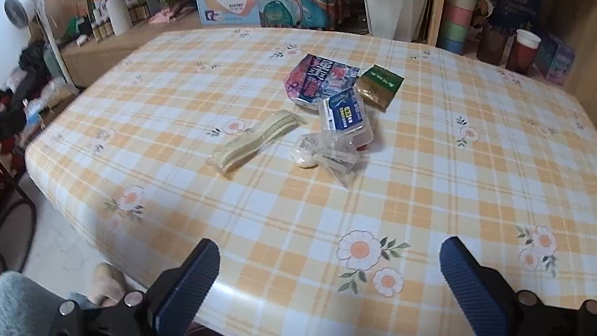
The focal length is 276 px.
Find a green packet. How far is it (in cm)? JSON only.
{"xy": [379, 85], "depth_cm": 39.7}
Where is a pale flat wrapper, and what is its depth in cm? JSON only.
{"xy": [256, 142], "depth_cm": 31.5}
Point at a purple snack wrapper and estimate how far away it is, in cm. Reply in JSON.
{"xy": [319, 79], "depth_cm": 38.8}
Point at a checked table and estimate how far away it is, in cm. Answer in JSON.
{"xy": [420, 191], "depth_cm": 28.1}
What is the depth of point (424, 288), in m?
0.210
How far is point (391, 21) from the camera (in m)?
0.556
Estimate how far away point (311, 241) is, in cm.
24.2
